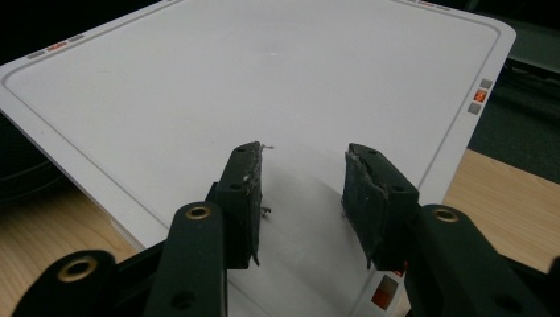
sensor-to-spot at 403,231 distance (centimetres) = 7.5
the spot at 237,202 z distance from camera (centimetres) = 7.5
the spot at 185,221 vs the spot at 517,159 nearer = spot at 185,221
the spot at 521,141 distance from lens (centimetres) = 123.4
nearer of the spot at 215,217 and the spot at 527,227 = spot at 215,217
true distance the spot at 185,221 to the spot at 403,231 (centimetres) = 5.5
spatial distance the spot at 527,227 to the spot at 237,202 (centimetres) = 34.5
